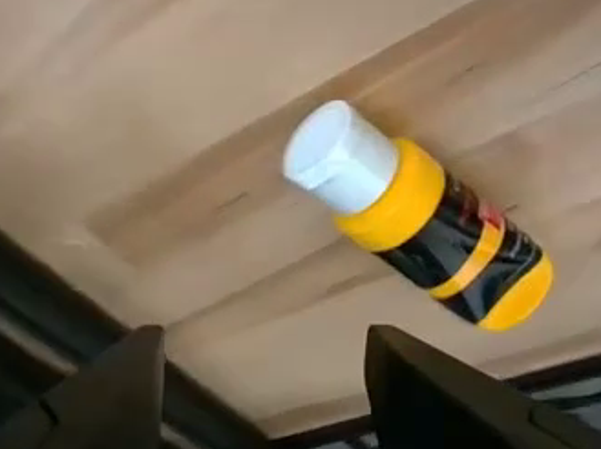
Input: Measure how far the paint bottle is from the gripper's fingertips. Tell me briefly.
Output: My estimate: 3 inches.
